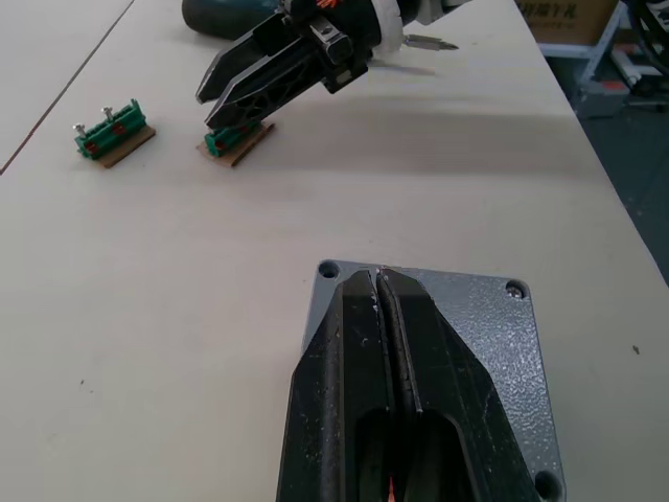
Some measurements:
[request] the lid at [481, 346] or the spot at [389, 357] nearer to camera
[reply] The spot at [389, 357]
[request] Which sits in front relative to the camera, the spot at [181, 24] or the spot at [209, 355]?
[reply] The spot at [209, 355]
[request] Determine the distance from the spot at [227, 27] to the lid at [481, 346]. (Unit: cm)
[reply] 33.9 cm
